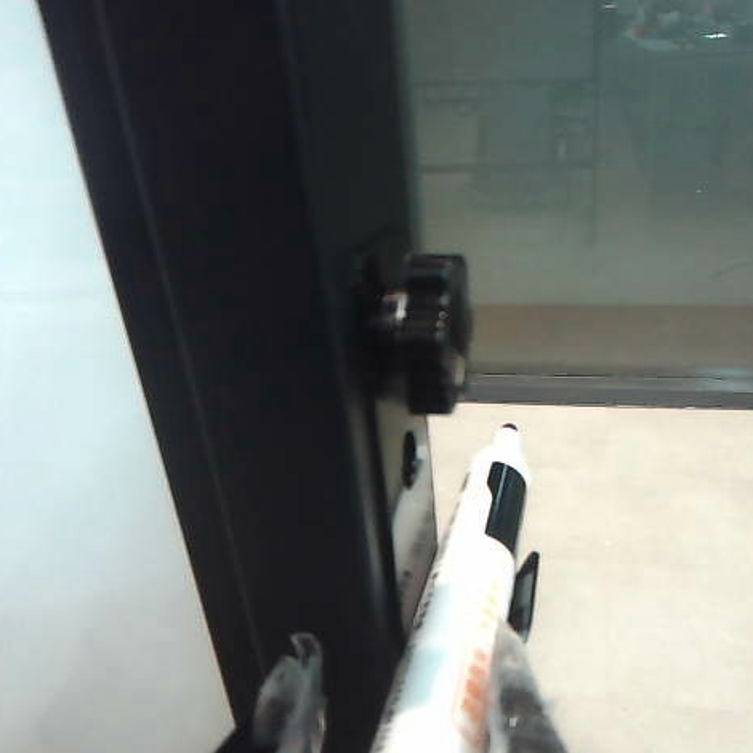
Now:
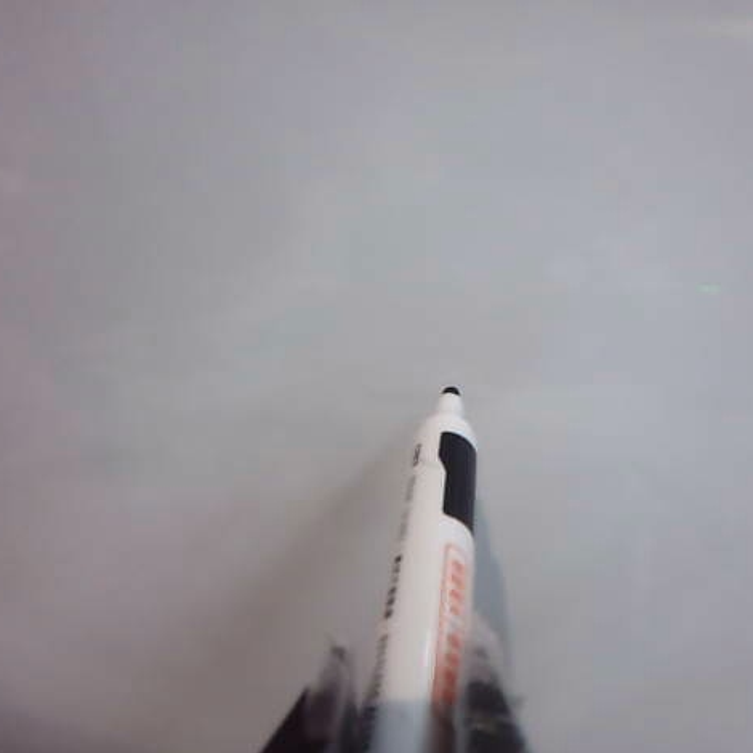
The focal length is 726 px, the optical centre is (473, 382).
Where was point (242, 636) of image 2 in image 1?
out of view
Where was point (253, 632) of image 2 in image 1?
out of view
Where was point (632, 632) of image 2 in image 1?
out of view
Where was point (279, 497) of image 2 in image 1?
out of view
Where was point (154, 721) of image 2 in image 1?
out of view
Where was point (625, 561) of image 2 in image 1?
out of view
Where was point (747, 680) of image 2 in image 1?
out of view
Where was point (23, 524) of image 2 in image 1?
out of view
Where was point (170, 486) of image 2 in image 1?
out of view
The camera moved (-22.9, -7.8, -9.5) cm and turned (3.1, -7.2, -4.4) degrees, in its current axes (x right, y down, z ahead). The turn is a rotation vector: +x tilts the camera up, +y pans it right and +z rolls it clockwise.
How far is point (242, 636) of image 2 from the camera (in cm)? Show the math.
Match in image 1: out of view, so can't triangulate
Estimated depth ≈ 32.6 cm
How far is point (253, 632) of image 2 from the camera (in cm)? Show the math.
Match in image 1: out of view, so can't triangulate
Estimated depth ≈ 32.2 cm
